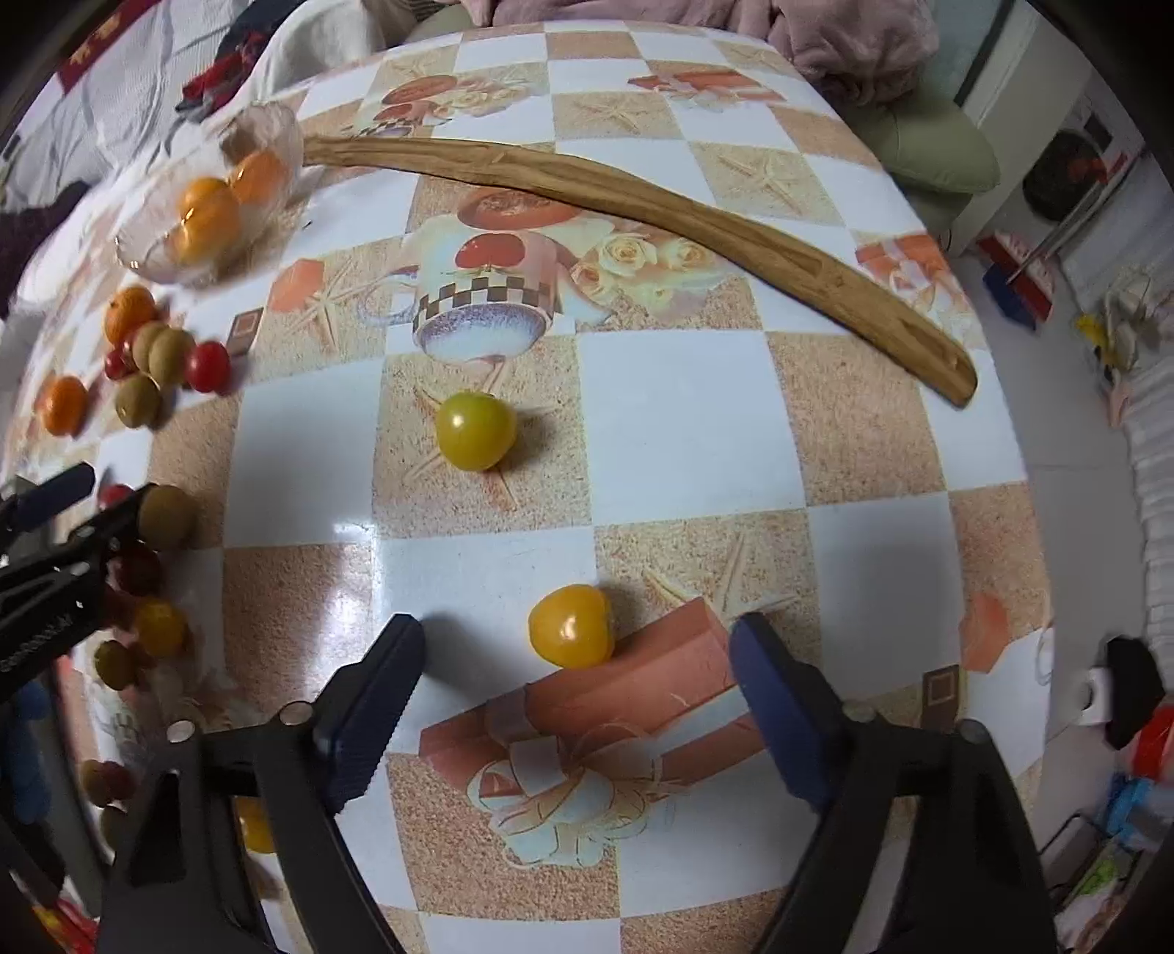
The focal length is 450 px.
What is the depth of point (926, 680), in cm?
11.0
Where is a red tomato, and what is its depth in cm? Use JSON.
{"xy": [210, 365], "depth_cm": 12.9}
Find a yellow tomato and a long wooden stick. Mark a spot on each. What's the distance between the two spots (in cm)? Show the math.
Yellow tomato: pixel (569, 621), depth ≈ 10.5 cm
Long wooden stick: pixel (780, 260), depth ≈ 13.8 cm
Offset across the image ≈ 14.1 cm
Depth offset = 13.8 - 10.5 = 3.3 cm
Total distance = √(offset across the image² + depth offset²) = √(14.1² + 3.3²) = 14.5 cm
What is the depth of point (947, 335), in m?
0.13
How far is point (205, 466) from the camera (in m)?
0.13
